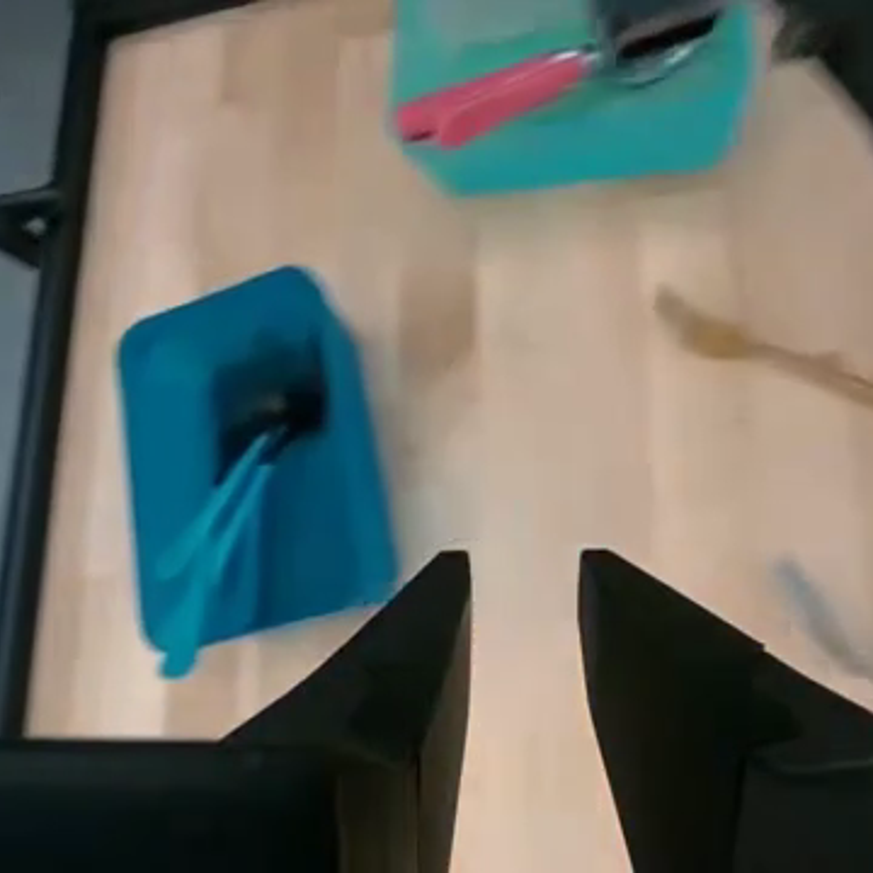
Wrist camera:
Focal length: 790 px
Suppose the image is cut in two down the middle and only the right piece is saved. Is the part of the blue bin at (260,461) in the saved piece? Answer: no
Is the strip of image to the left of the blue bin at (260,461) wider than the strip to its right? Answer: no
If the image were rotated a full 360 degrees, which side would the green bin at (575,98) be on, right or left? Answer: right
